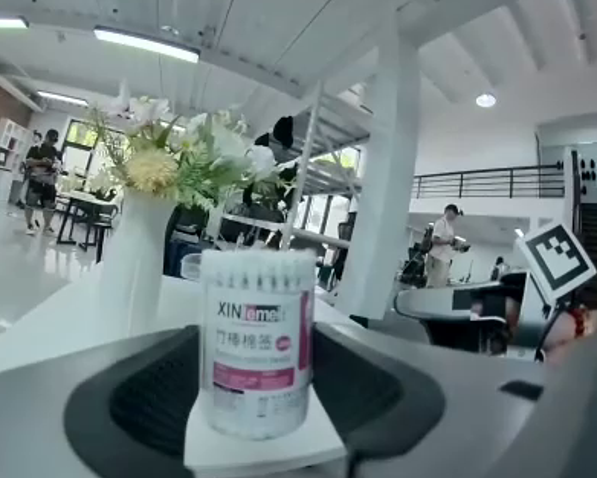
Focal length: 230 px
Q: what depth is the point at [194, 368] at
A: The camera is 8 centimetres from the point at [194, 368].
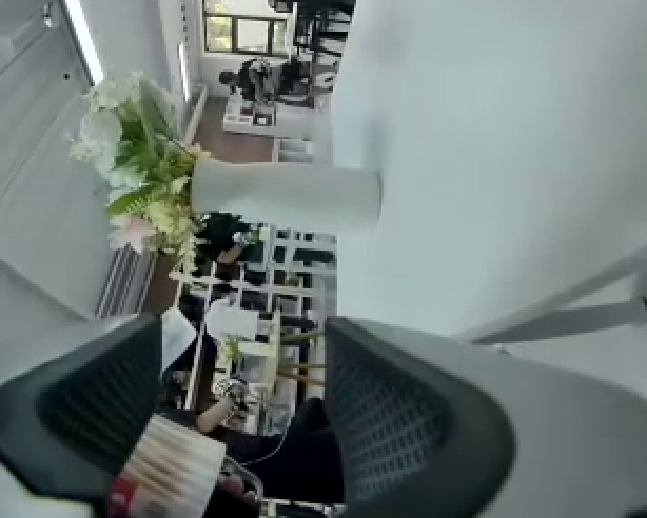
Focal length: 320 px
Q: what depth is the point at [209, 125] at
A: The camera is 420 centimetres from the point at [209, 125].
